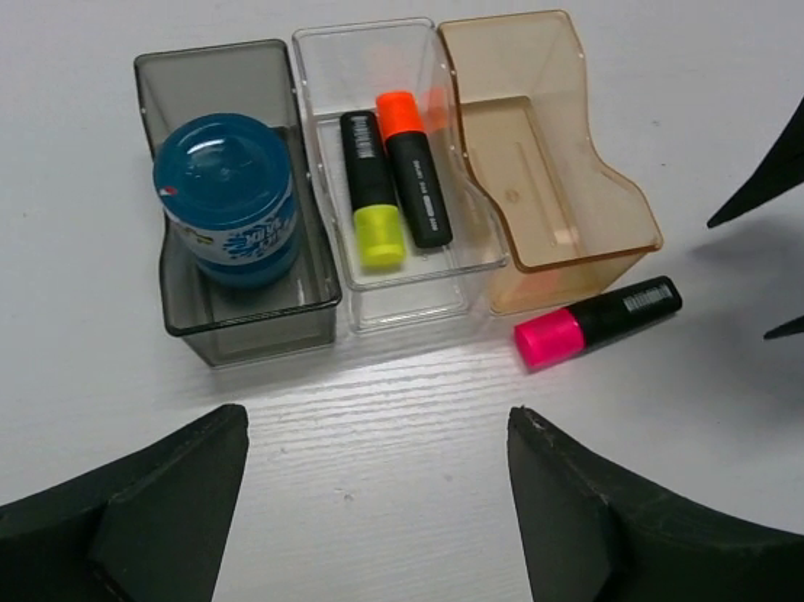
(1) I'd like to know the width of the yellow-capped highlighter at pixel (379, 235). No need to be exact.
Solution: 26 mm.
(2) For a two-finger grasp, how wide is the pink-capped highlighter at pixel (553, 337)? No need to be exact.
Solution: 26 mm.
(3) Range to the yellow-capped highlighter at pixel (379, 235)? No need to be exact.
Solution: 327 mm.
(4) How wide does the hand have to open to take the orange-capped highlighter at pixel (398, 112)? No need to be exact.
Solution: 25 mm.
